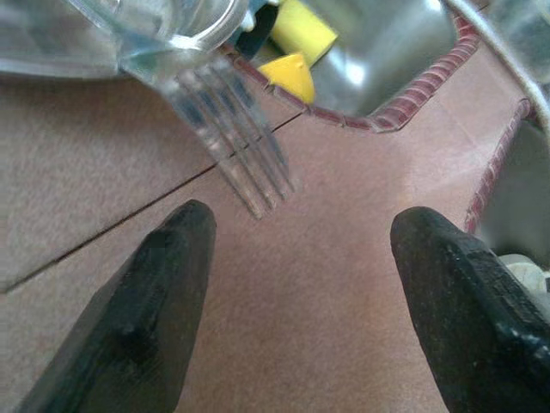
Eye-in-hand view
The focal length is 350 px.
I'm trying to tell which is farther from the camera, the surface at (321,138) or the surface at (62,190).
My answer is the surface at (321,138).
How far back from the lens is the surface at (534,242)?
16.7 inches.
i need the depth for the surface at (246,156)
Somewhere near 5.1 inches.
